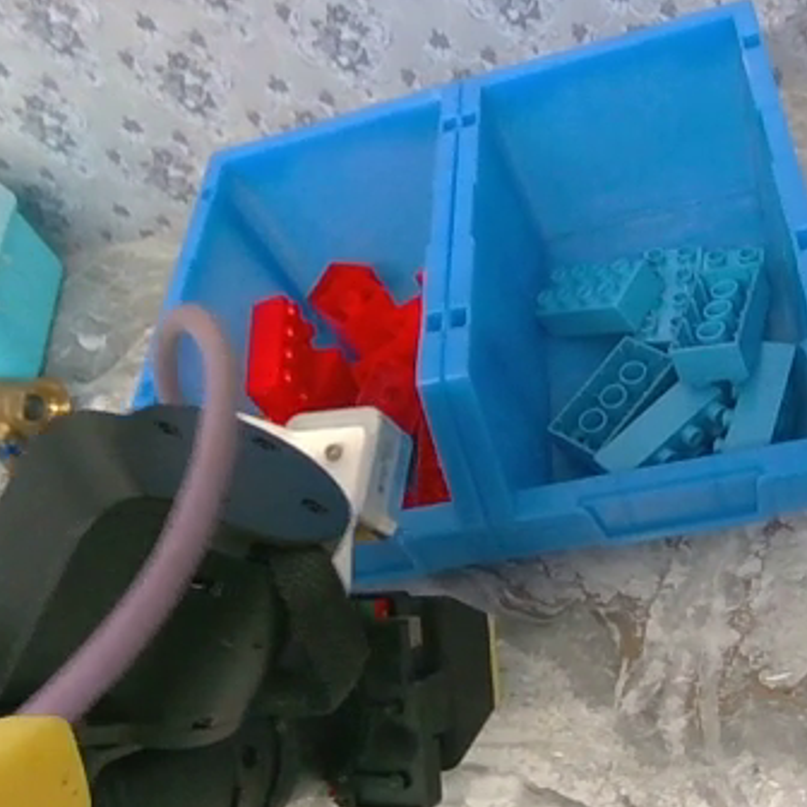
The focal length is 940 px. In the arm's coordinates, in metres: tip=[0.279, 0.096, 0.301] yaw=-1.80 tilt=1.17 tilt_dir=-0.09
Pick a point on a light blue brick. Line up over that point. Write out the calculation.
Light blue brick: at (632, 373)
Spot straight below the gripper: below the image
Offset right in the image ~ -0.032 m
Offset up in the image ~ 0.271 m
Image right, in the arm's axes = (cos(yaw), sin(yaw)) = (cos(-1.80), sin(-1.80)) = (-0.227, -0.974)
Image up, in the arm's axes = (-sin(yaw), cos(yaw)) = (0.974, -0.227)
Move = offset right * image right + offset up * image up = -0.032 * (-0.227, -0.974) + 0.271 * (0.974, -0.227) = (0.271, -0.030) m
New position = tip + move = (0.279, 0.096) + (0.271, -0.030) = (0.550, 0.066) m
Distance to move = sqrt(0.271**2 + (-0.030)**2) = 0.273 m
Lined up already (within 0.02 m)? 0.273 >= 0.02, so no
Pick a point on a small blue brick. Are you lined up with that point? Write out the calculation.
Small blue brick: at (589, 299)
Spot straight below the gripper: below the image
Offset right in the image ~ -0.048 m
Offset up in the image ~ 0.309 m
Image right, in the arm's axes = (cos(yaw), sin(yaw)) = (cos(-1.80), sin(-1.80)) = (-0.227, -0.974)
Image up, in the arm's axes = (-sin(yaw), cos(yaw)) = (0.974, -0.227)
Move = offset right * image right + offset up * image up = -0.048 * (-0.227, -0.974) + 0.309 * (0.974, -0.227) = (0.312, -0.023) m
New position = tip + move = (0.279, 0.096) + (0.312, -0.023) = (0.591, 0.073) m
Distance to move = sqrt(0.312**2 + (-0.023)**2) = 0.313 m
Lined up (within 0.02 m)? 0.313 >= 0.02, so no
